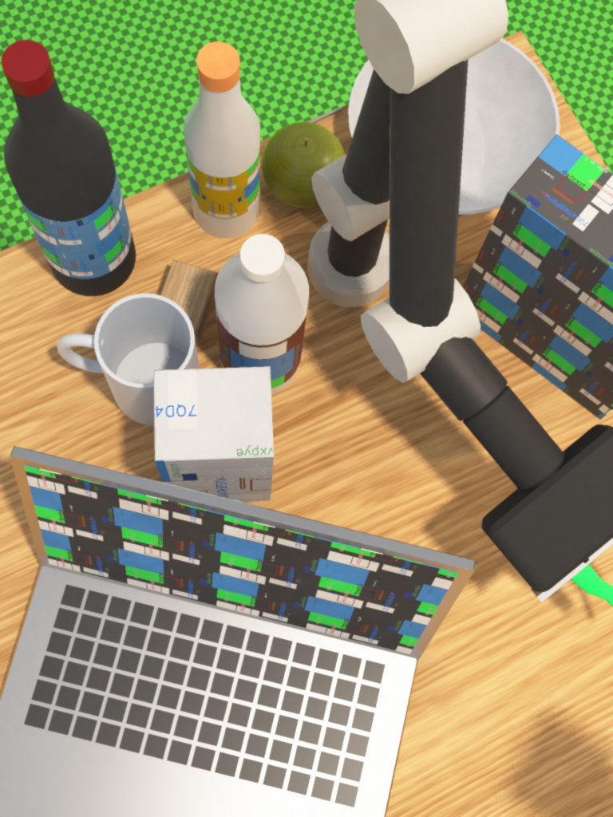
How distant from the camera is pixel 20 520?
0.916 m

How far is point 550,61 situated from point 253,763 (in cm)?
129.1

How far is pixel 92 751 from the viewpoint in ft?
2.814

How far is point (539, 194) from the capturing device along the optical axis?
771 mm

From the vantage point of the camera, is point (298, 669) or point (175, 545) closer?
point (175, 545)

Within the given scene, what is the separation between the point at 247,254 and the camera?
2.478 feet

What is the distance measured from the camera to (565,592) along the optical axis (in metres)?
0.920

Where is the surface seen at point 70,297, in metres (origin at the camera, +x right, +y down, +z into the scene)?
(-0.206, -0.097, 0.971)

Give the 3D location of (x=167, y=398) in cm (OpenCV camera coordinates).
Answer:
(-9.8, -0.7, 78.5)

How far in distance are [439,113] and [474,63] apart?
42.7 centimetres

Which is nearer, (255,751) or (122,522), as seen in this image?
(122,522)

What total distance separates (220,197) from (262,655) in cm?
37.3

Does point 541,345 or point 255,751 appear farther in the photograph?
point 541,345

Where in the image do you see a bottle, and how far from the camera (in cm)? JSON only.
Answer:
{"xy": [65, 179], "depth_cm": 78.2}

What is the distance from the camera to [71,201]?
31.51 inches

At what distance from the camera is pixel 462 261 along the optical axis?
0.998 meters

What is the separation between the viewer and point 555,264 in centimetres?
80.5

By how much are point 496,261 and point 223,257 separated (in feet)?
0.840
